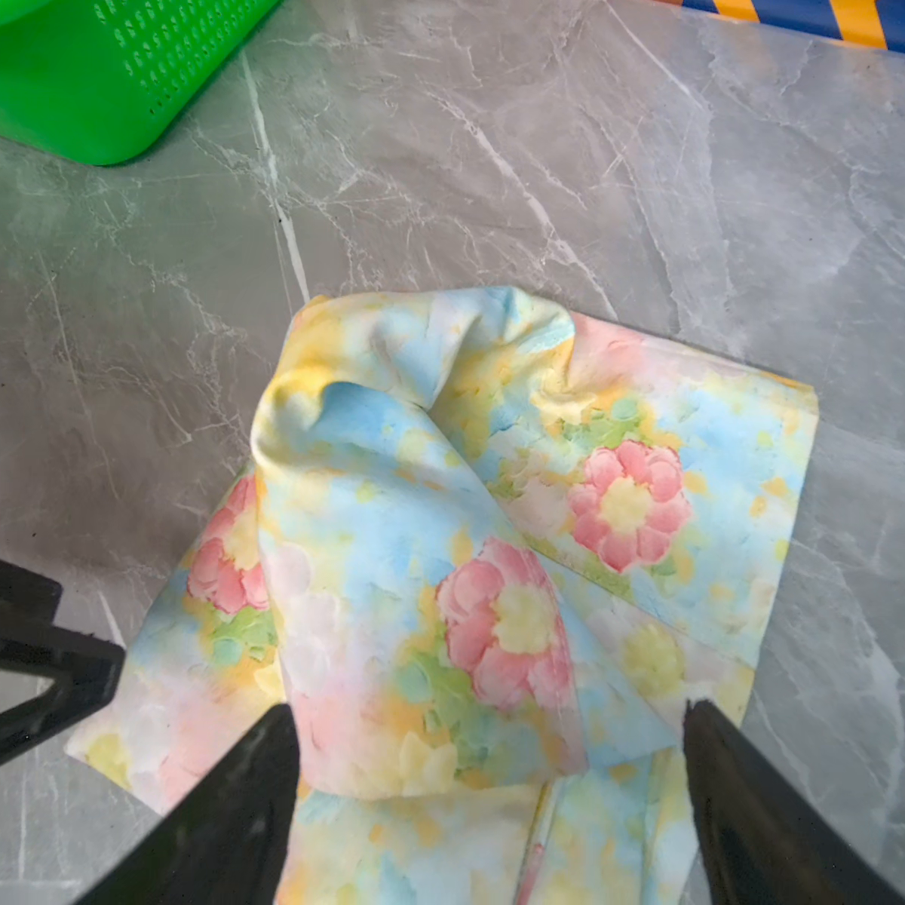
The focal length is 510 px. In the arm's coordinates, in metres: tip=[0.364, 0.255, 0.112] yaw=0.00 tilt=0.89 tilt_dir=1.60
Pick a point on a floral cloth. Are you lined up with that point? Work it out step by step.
Floral cloth: at (485, 560)
Spot straight below the gripper: (502, 716)
Error right in the picture ≈ -0.005 m
Error up in the picture ≈ 0.040 m
Picture right, in the arm's axes = (cos(yaw), sin(yaw)) = (cos(0.00), sin(0.00)) = (1.000, 0.000)
Picture up, in the arm's axes = (-sin(yaw), cos(yaw)) = (0.000, 1.000)
Move = error right · picture right + error up · picture up = -0.005 · (1.000, 0.000) + 0.040 · (0.000, 1.000) = (-0.005, 0.040) m
Target = tip + move = (0.364, 0.255) + (-0.005, 0.040) = (0.359, 0.295) m
Length of the move = √((-0.005)² + 0.040²) = 0.040 m
Lined up (within 0.02 m)? 0.040 ≥ 0.02, so no
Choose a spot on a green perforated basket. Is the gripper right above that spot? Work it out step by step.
Green perforated basket: at (78, 77)
Spot straight below the gripper: (502, 716)
Error right in the picture ≈ -0.204 m
Error up in the picture ≈ 0.257 m
Picture right, in the arm's axes = (cos(yaw), sin(yaw)) = (cos(0.00), sin(0.00)) = (1.000, 0.000)
Picture up, in the arm's axes = (-sin(yaw), cos(yaw)) = (0.000, 1.000)
Move = error right · picture right + error up · picture up = -0.204 · (1.000, 0.000) + 0.257 · (0.000, 1.000) = (-0.204, 0.257) m
Target = tip + move = (0.364, 0.255) + (-0.204, 0.257) = (0.160, 0.512) m
Length of the move = √((-0.204)² + 0.257²) = 0.328 m
Lined up (within 0.02 m)? 0.328 ≥ 0.02, so no
